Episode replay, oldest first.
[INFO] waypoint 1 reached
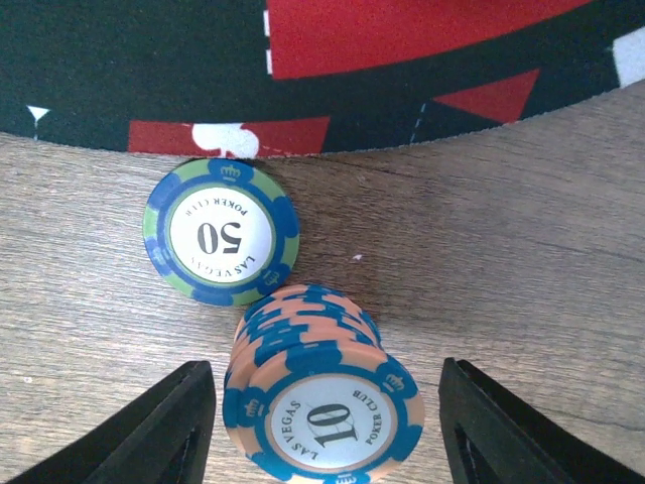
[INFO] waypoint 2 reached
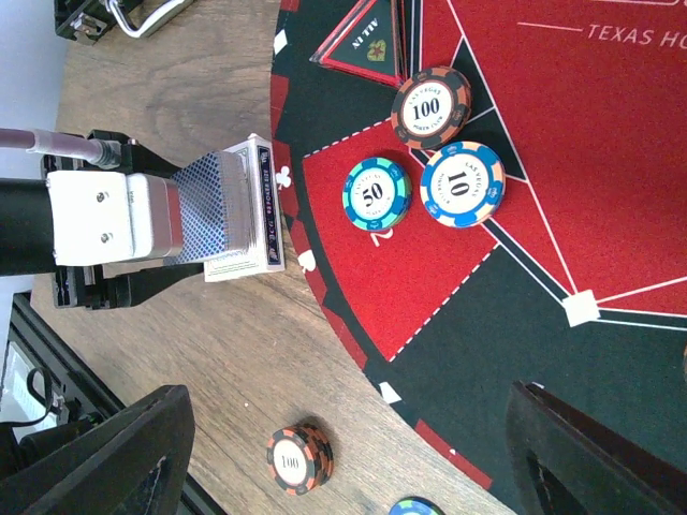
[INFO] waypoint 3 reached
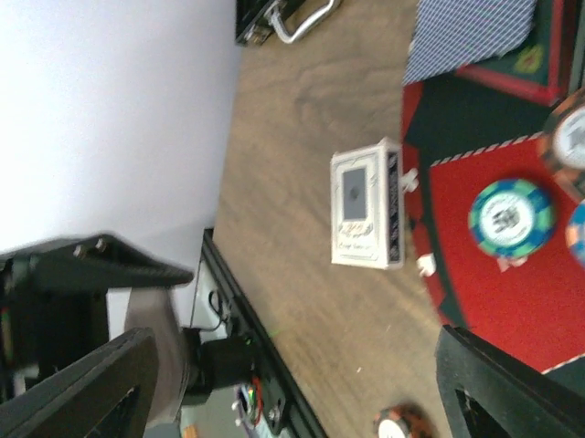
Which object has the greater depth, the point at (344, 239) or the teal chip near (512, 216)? point at (344, 239)
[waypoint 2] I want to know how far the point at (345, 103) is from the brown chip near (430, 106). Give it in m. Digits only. 0.066
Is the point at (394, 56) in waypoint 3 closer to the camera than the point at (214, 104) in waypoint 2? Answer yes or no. yes
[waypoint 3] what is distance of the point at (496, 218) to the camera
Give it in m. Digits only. 0.187
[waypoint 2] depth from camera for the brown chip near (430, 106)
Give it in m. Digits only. 0.205
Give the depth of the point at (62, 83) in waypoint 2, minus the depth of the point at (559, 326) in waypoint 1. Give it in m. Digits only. 0.381
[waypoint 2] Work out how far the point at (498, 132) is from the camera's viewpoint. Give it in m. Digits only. 0.200
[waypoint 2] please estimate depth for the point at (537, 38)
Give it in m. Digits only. 0.190
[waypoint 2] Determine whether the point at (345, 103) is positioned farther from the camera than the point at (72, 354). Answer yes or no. no
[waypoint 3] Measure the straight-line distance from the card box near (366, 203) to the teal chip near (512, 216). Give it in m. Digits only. 0.105
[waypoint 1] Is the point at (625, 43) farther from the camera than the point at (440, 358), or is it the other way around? point at (440, 358)
